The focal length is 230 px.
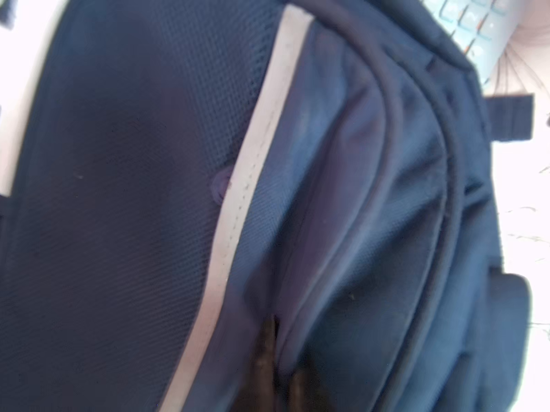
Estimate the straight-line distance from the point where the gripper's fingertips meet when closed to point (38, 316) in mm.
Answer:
112

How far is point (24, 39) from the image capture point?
0.097 m

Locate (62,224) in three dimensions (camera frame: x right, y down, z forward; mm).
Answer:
(-94, 8, 104)

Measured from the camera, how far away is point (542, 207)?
0.129 m

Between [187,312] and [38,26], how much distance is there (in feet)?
0.409

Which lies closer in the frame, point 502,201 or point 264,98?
point 264,98

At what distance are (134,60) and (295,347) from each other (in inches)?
4.23

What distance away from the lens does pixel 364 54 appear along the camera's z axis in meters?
0.062

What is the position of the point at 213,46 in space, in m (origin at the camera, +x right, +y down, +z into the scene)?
(-0.018, -0.045, 0.069)

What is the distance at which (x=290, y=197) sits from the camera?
0.261 feet

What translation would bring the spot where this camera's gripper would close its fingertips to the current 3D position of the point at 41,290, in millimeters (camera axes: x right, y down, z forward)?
(-109, -13, 14)

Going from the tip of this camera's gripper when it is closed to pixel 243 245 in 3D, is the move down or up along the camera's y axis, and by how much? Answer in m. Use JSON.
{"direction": "up", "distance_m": 0.035}

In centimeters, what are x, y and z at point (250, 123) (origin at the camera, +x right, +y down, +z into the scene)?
(-0.8, -2.4, 7.2)

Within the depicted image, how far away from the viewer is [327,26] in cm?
6.2

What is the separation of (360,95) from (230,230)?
0.194ft

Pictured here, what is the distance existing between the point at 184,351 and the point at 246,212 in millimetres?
65

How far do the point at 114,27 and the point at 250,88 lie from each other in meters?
0.061

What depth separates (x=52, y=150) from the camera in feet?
0.330

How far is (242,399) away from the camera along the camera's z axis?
2.44 inches

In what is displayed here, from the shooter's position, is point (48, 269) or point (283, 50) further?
point (48, 269)

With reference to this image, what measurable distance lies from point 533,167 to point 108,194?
0.219 m

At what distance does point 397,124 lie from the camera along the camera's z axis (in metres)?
0.064

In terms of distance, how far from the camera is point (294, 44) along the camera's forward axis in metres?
0.062

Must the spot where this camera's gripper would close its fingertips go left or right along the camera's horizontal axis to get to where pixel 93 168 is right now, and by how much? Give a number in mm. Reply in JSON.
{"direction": "left", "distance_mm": 77}

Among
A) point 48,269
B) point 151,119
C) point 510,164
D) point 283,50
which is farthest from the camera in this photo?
point 510,164

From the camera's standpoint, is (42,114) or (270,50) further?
(42,114)

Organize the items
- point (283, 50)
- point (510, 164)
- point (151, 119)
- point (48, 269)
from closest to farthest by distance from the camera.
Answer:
point (283, 50) < point (151, 119) < point (48, 269) < point (510, 164)
